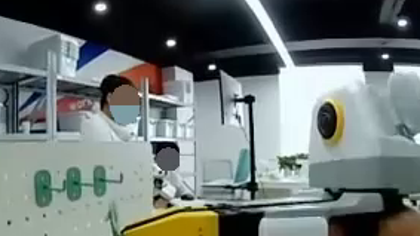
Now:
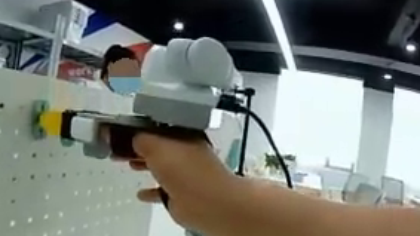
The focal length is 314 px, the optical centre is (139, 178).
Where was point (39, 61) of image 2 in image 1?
[37, 100]
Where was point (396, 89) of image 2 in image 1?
[396, 67]
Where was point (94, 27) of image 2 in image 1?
[87, 58]
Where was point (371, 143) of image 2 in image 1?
hidden
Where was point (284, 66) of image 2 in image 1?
[281, 64]
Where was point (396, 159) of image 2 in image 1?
hidden
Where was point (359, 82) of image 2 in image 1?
[358, 67]
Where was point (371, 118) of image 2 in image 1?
hidden
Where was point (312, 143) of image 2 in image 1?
hidden
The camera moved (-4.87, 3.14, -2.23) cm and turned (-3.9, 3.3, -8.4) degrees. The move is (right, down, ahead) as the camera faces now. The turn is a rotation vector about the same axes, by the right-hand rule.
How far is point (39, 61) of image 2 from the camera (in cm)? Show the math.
In image 1: (37, 100)
Lens distortion: too large to triangulate
Depth ≈ 303.7 cm
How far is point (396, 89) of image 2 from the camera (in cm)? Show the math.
In image 1: (396, 67)
Lens distortion: too large to triangulate
Depth ≈ 421.4 cm
